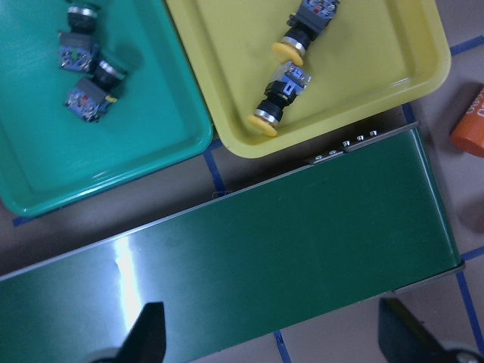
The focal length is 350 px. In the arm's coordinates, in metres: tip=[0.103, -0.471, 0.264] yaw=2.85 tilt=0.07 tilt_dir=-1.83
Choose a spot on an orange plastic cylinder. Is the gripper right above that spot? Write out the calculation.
Orange plastic cylinder: pixel (467, 135)
Spot straight below the gripper: (256, 231)
Gap right in the picture ≈ 0.231 m
Gap up in the picture ≈ 0.092 m
Picture right, in the arm's axes = (cos(yaw), sin(yaw)) = (cos(2.85), sin(2.85)) = (-0.958, 0.287)
Picture up, in the arm's axes = (-sin(yaw), cos(yaw)) = (-0.287, -0.958)
Move = gap right * picture right + gap up * picture up = 0.231 * (-0.958, 0.287) + 0.092 * (-0.287, -0.958) = (-0.248, -0.022) m
New position = tip + move = (0.103, -0.471) + (-0.248, -0.022) = (-0.145, -0.493) m
Distance to move = sqrt((-0.248)^2 + (-0.022)^2) = 0.249 m
Lined up (within 0.02 m)? 0.249 >= 0.02, so no
